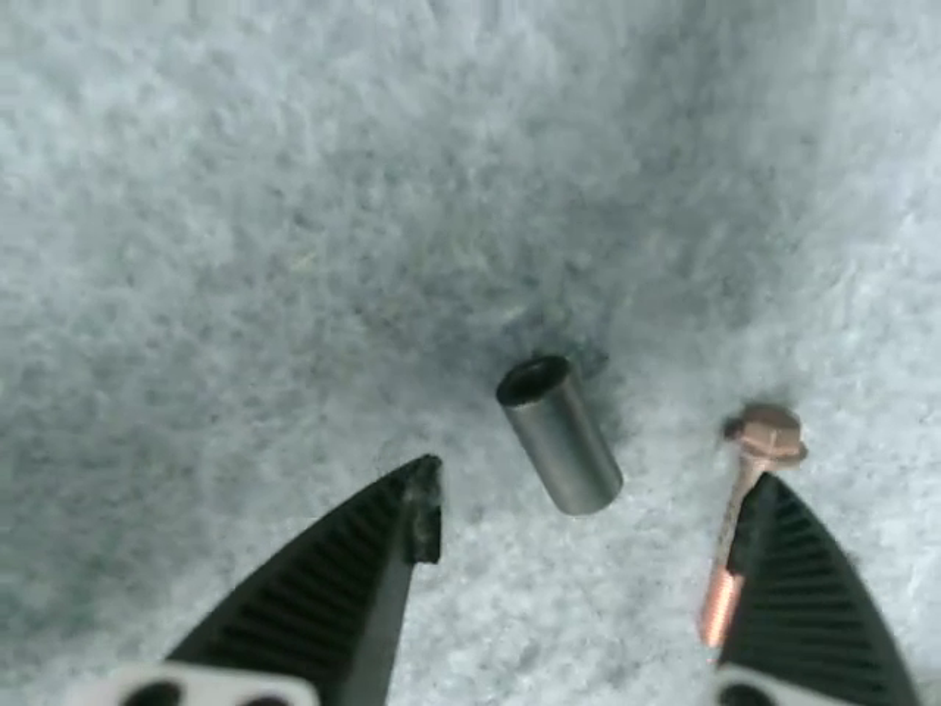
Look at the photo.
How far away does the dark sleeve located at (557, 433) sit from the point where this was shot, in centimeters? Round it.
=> ~15 cm
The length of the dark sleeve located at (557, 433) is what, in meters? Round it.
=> ~0.04 m
